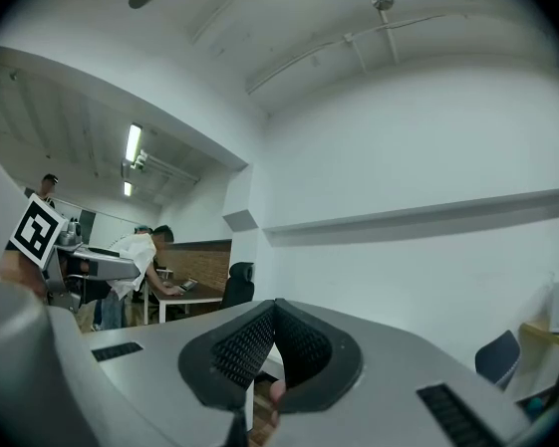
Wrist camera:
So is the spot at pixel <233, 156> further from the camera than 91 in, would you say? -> no
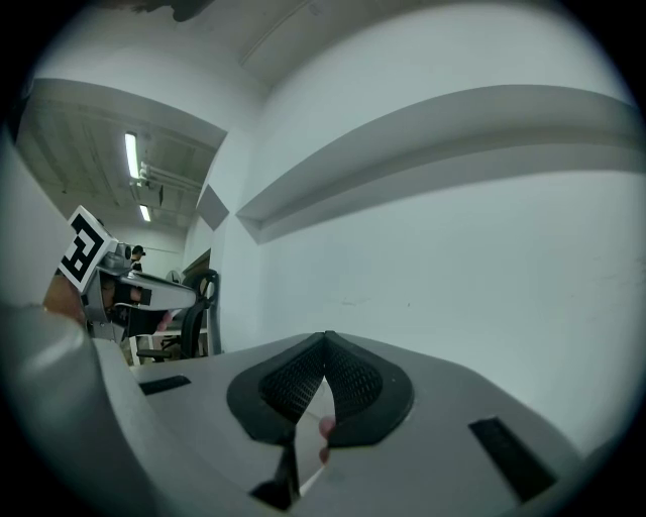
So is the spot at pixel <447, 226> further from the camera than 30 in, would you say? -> no
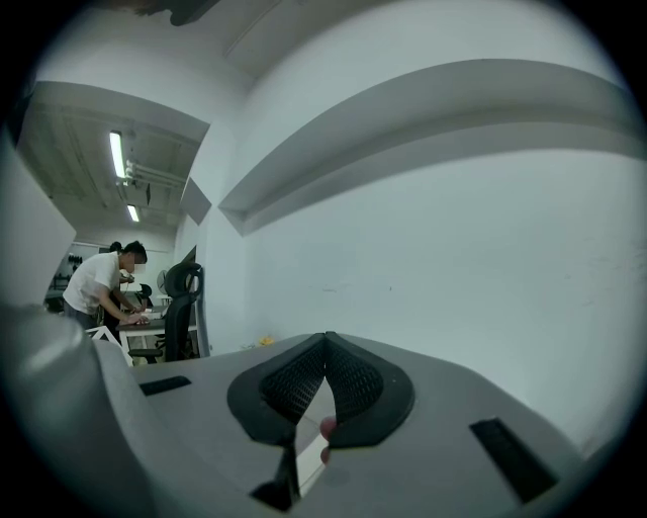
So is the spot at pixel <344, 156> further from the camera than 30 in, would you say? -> no
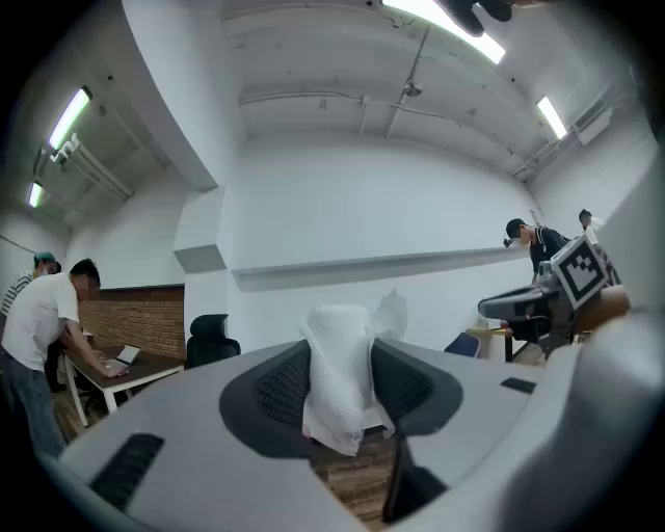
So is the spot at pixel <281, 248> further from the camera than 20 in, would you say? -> yes
